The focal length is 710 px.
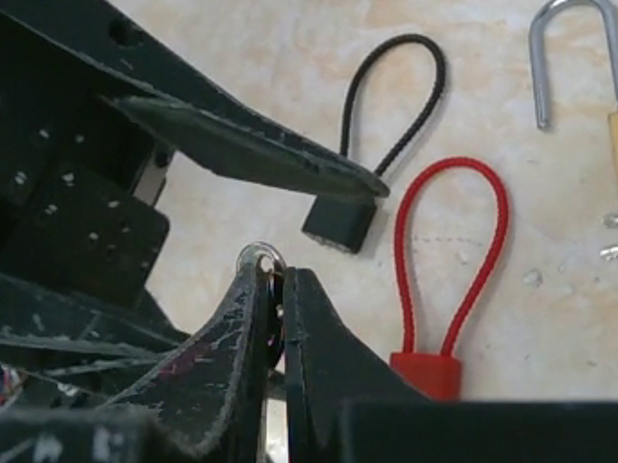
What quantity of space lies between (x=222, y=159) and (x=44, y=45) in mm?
59

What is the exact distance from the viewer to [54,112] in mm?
193

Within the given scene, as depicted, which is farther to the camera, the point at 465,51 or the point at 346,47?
the point at 346,47

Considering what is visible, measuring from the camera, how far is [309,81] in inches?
18.05

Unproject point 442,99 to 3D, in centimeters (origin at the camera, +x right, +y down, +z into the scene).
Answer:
(7.7, -7.6, 40.3)

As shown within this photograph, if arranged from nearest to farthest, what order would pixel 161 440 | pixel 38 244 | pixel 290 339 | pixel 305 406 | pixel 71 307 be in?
pixel 161 440
pixel 305 406
pixel 290 339
pixel 71 307
pixel 38 244

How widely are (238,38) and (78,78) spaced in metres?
0.333

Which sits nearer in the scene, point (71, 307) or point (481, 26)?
point (71, 307)

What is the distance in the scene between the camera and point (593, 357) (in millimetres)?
323

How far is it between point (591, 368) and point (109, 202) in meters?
0.228

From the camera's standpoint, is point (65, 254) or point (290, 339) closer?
point (290, 339)

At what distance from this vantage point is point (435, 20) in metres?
0.423

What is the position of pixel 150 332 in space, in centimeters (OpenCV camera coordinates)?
(-3.8, 2.4, 17.0)

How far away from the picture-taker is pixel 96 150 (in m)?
0.211

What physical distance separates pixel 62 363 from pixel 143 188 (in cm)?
6.2

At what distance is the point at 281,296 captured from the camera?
124mm

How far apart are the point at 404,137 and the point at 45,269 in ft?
0.807

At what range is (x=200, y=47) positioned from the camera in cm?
52.5

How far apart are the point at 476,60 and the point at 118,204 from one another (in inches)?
10.11

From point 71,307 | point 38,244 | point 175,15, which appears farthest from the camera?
point 175,15

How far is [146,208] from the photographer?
22.5 centimetres

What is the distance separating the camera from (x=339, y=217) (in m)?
0.392

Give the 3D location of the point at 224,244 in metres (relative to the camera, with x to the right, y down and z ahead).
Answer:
(-0.054, 0.007, 0.454)
